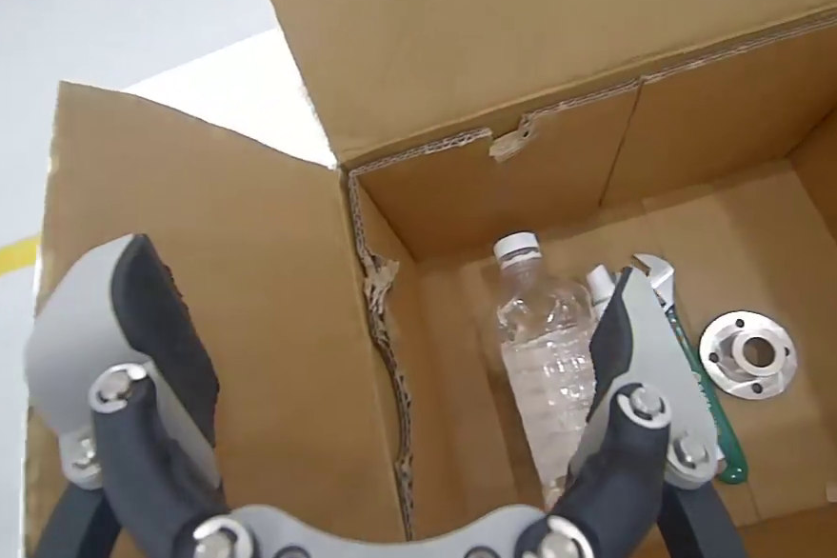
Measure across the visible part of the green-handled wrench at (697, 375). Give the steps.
Actual size ≈ 15.3 cm
Edge pixels: (650, 254), (739, 483)
Size in pixels = √((739 - 650)² + (483 - 254)²) = 246 px
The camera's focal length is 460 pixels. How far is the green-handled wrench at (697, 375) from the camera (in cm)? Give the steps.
Depth = focal length · actual size / size in pixels = 460 · 15.3 / 246 = 28.6 cm
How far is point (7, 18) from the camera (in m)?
1.784
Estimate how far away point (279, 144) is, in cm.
45.0
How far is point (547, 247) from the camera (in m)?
0.349
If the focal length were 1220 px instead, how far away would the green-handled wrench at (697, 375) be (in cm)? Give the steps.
Depth = focal length · actual size / size in pixels = 1220 · 15.3 / 246 = 75.9 cm
